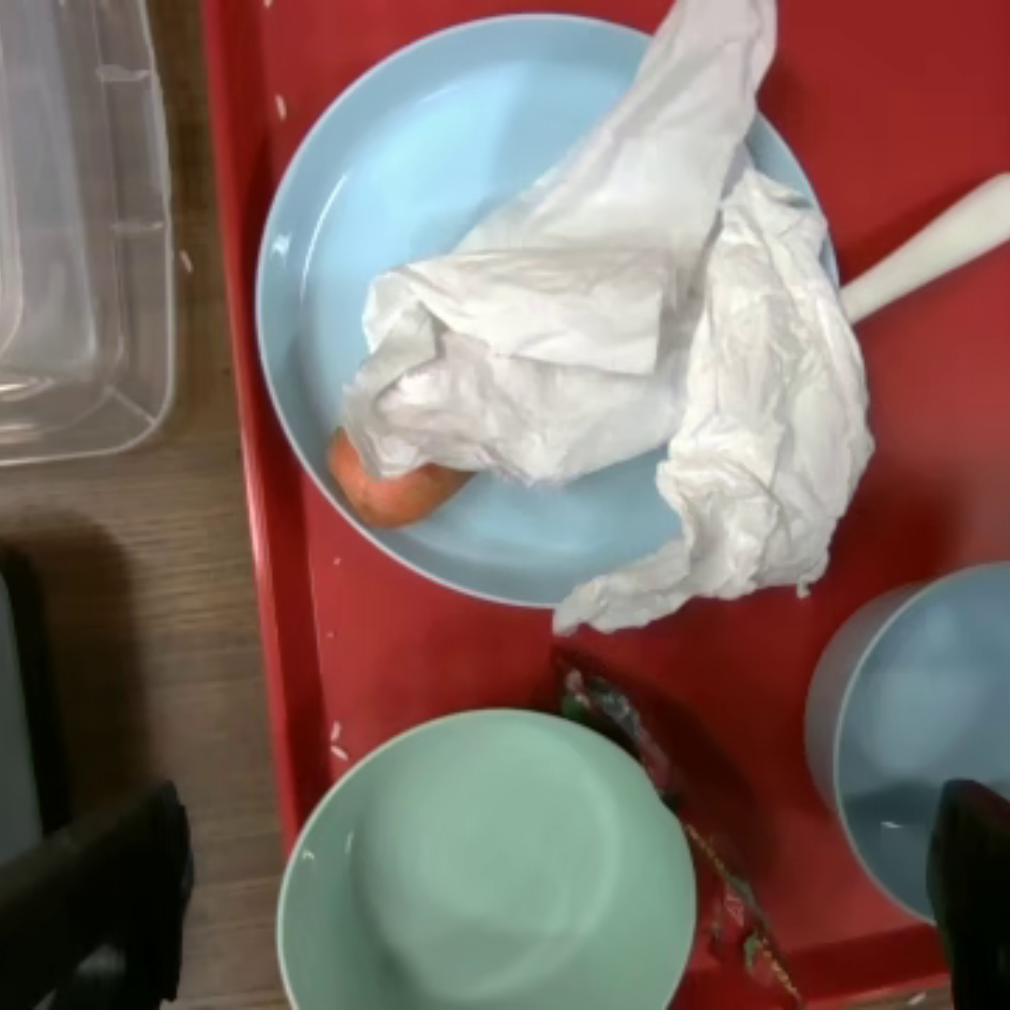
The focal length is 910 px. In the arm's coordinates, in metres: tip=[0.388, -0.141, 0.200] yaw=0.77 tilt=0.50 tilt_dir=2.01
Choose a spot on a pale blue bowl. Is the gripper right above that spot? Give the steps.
Pale blue bowl: pixel (949, 669)
Spot straight below the gripper: (455, 616)
Error right in the picture ≈ 0.174 m
Error up in the picture ≈ -0.020 m
Picture right, in the arm's axes = (cos(yaw), sin(yaw)) = (cos(0.77), sin(0.77)) = (0.718, 0.696)
Picture up, in the arm's axes = (-sin(yaw), cos(yaw)) = (-0.696, 0.718)
Move = error right × picture right + error up × picture up = 0.174 × (0.718, 0.696) + (-0.020) × (-0.696, 0.718) = (0.139, 0.107) m
Goal = tip + move = (0.388, -0.141) + (0.139, 0.107) = (0.527, -0.034) m
Length of the move = √(0.139² + 0.107²) = 0.175 m
Lined up (within 0.02 m)? 0.175 ≥ 0.02, so no
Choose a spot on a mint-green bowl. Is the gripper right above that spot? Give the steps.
Mint-green bowl: pixel (489, 887)
Spot straight below the gripper: (455, 616)
Error right in the picture ≈ 0.012 m
Error up in the picture ≈ -0.090 m
Picture right, in the arm's axes = (cos(yaw), sin(yaw)) = (cos(0.77), sin(0.77)) = (0.718, 0.696)
Picture up, in the arm's axes = (-sin(yaw), cos(yaw)) = (-0.696, 0.718)
Move = error right × picture right + error up × picture up = 0.012 × (0.718, 0.696) + (-0.090) × (-0.696, 0.718) = (0.071, -0.056) m
Goal = tip + move = (0.388, -0.141) + (0.071, -0.056) = (0.459, -0.197) m
Length of the move = √(0.071² + (-0.056)²) = 0.090 m
Lined up (within 0.02 m)? 0.090 ≥ 0.02, so no
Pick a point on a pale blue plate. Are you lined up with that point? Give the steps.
Pale blue plate: pixel (458, 122)
Spot straight below the gripper: (455, 616)
Error right in the picture ≈ -0.001 m
Error up in the picture ≈ 0.158 m
Picture right, in the arm's axes = (cos(yaw), sin(yaw)) = (cos(0.77), sin(0.77)) = (0.718, 0.696)
Picture up, in the arm's axes = (-sin(yaw), cos(yaw)) = (-0.696, 0.718)
Move = error right × picture right + error up × picture up = -0.001 × (0.718, 0.696) + 0.158 × (-0.696, 0.718) = (-0.111, 0.113) m
Goal = tip + move = (0.388, -0.141) + (-0.111, 0.113) = (0.277, -0.028) m
Length of the move = √((-0.111)² + 0.113²) = 0.158 m
Lined up (within 0.02 m)? 0.158 ≥ 0.02, so no
